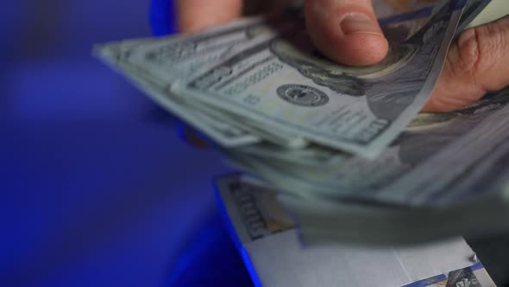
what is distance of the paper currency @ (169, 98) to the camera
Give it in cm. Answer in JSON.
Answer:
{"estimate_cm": 21.5}
